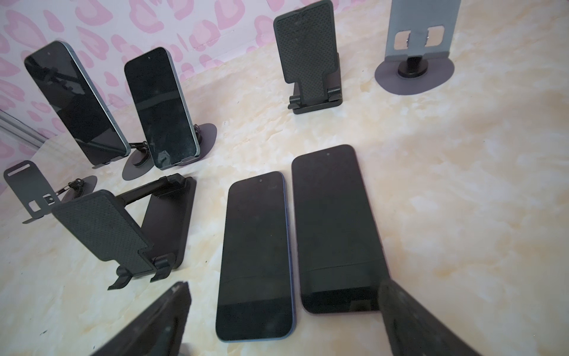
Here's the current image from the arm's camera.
Q: In this wrist-cam shot, is the black phone stand at column 147, row 249 right of the fingers? Answer yes or no.
A: No.
Q: Along the approach vector, what's the offset from the TCP to the black phone stand at column 147, row 249?
A: 0.083 m.
